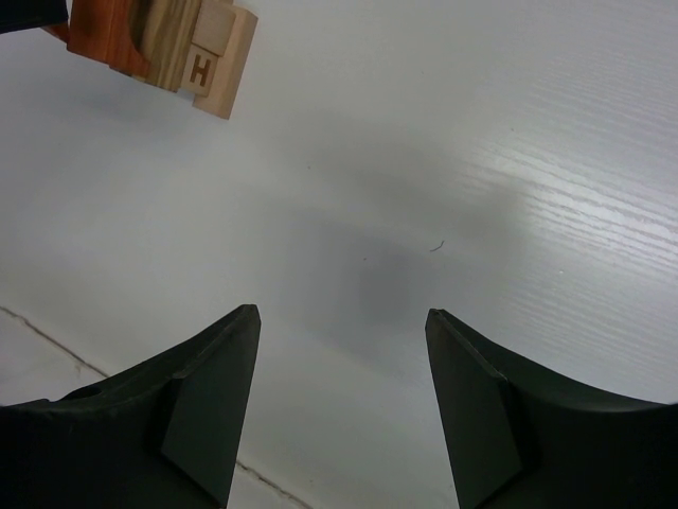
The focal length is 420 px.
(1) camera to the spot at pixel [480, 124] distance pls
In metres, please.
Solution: The camera is 0.252 metres from the spot at pixel [480, 124].
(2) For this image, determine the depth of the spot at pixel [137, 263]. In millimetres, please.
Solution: About 361 millimetres from the camera.
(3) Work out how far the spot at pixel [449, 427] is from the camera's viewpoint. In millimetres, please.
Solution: Its depth is about 118 millimetres.
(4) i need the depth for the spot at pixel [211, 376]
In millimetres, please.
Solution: Approximately 100 millimetres.
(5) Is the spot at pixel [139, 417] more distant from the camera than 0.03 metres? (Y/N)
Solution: Y
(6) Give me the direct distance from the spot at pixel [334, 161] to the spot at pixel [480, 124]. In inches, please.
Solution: Just about 3.8 inches.
